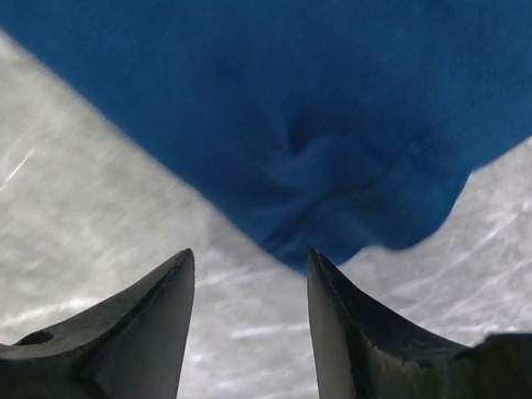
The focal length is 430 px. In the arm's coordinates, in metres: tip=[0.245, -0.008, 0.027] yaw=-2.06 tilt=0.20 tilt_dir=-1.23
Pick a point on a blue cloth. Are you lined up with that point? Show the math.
Blue cloth: pixel (327, 89)
Spot straight below the gripper: (244, 225)
Offset right in the image ≈ 0.026 m
Offset up in the image ≈ 0.055 m
Image right, in the arm's axes = (cos(yaw), sin(yaw)) = (cos(-2.06), sin(-2.06)) = (-0.470, -0.883)
Image up, in the arm's axes = (-sin(yaw), cos(yaw)) = (0.883, -0.470)
Move = offset right × image right + offset up × image up = 0.026 × (-0.470, -0.883) + 0.055 × (0.883, -0.470) = (0.036, -0.049) m
Goal = tip + move = (0.245, -0.008) + (0.036, -0.049) = (0.281, -0.057) m
Distance to move = √(0.036² + (-0.049)²) = 0.061 m
Lined up (within 0.02 m)? 0.061 ≥ 0.02, so no
